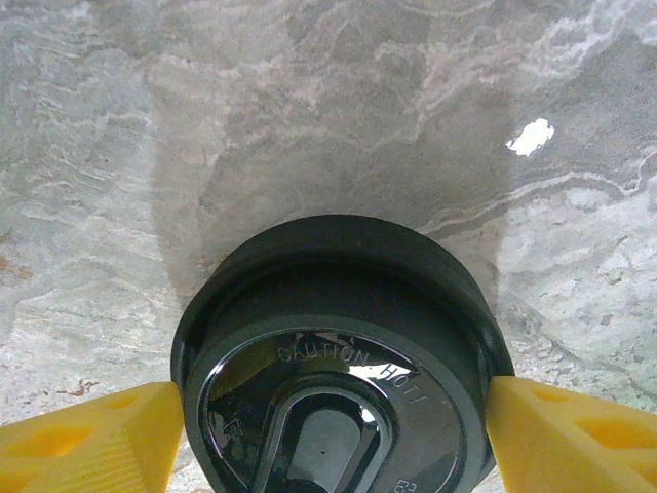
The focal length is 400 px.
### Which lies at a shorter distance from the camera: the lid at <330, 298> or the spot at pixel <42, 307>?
the lid at <330, 298>

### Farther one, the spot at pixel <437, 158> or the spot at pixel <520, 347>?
the spot at pixel <520, 347>

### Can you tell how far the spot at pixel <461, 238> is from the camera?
about 10.5 centimetres

